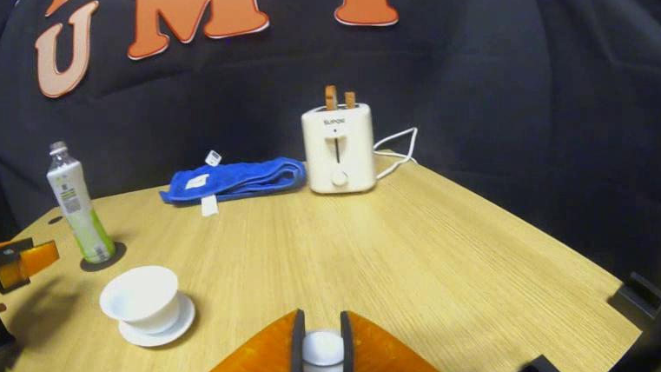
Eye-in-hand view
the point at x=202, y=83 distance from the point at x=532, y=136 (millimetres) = 920
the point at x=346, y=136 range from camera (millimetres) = 493
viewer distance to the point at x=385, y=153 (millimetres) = 787
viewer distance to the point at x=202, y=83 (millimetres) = 614
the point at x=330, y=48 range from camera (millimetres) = 651
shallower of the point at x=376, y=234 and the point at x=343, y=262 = point at x=343, y=262
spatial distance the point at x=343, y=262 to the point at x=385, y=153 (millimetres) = 532
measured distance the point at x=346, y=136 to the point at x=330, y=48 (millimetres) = 350
